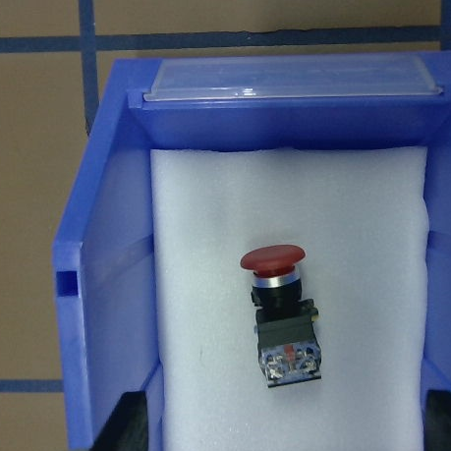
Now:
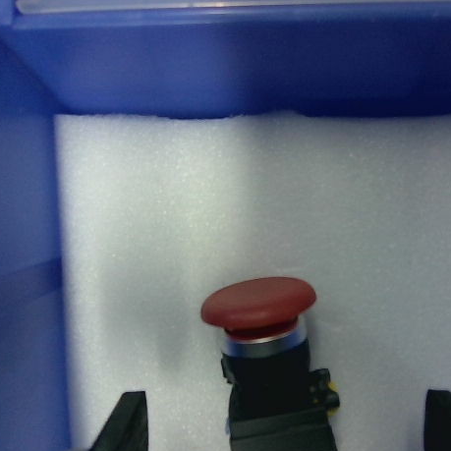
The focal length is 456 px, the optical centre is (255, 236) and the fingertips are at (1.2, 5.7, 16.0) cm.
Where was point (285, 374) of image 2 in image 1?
[287, 297]
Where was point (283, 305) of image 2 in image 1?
[286, 258]
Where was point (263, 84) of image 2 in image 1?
[273, 134]
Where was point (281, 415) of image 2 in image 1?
[286, 319]
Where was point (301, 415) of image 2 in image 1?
[296, 319]
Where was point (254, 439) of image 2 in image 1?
[271, 333]
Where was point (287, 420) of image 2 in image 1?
[289, 322]
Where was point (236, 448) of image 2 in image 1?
[261, 338]
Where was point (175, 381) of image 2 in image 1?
[221, 308]
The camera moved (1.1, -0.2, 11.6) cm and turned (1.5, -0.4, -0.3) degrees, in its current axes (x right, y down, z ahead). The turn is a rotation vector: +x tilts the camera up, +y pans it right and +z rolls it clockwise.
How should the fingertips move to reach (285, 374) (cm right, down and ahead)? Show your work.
In image 1: (287, 297)
Lens distortion: small
With the camera's turn undone = (287, 297) rotated by (-1.5, 0.4, 0.3) degrees = (290, 309)
Disparity in y = 309 - 374 = -65 px
Pixels from centre = 309 - 236 = 73 px
Depth = (focal length * move down - pixels from centre * move ahead) / disparity = (456 * (-0.2) - 73 * 11.6) / (-65) = (-91.2 - 846.8) / (-65) = -938 / (-65) = 14.4 cm
Right of the camera = (x - centre x) * depth / focal length = (285 - 255) * 14.4 / 456 = 0.9 cm
Down from the camera = (y - centre y) * depth / focal length = (374 - 236) * 14.4 / 456 = 4.4 cm
Offset = (right, down, depth) - fingertips = (0.9, 4.4, 14.4) - (1.2, 5.7, 16.0) = (-0.3, -1.3, -1.6) cm
Between the fingers? maybe
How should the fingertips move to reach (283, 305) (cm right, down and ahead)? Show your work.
In image 1: (286, 258)
Lens distortion: small
With the camera's turn undone = (286, 258) rotated by (-1.5, 0.4, 0.3) degrees = (289, 270)
Disparity in y = 270 - 305 = -35 px
Pixels from centre = 270 - 236 = 34 px
Depth = (focal length * move down - pixels from centre * move ahead) / disparity = (456 * (-0.2) - 34 * 11.6) / (-35) = (-91.2 - 394.4) / (-35) = -485.6 / (-35) = 13.9 cm
Right of the camera = (x - centre x) * depth / focal length = (283 - 255) * 13.9 / 456 = 0.9 cm
Down from the camera = (y - centre y) * depth / focal length = (305 - 236) * 13.9 / 456 = 2.1 cm
Offset = (right, down, depth) - fingertips = (0.9, 2.1, 13.9) - (1.2, 5.7, 16.0) = (-0.3, -3.6, -2.1) cm
Between the fingers? no
